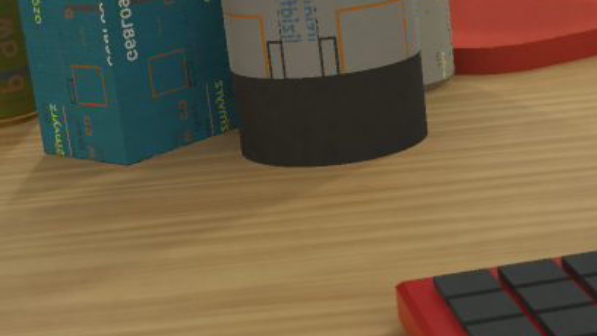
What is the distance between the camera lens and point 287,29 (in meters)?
0.529

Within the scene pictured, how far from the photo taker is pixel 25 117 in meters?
0.699

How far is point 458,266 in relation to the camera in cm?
40.6

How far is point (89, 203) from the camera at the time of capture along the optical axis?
1.735ft

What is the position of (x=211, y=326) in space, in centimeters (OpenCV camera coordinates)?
(-2.7, 4.8, 38.2)

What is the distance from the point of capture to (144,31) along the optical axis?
0.580m

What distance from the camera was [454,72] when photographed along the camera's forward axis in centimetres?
69.3

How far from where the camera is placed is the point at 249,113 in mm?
556

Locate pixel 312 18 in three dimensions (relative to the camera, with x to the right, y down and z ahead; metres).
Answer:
(0.006, -0.063, 0.525)

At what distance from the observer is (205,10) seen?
1.992ft

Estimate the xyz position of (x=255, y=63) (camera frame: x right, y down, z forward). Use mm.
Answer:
(-19, -46, 543)

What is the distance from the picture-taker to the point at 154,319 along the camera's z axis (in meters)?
0.394
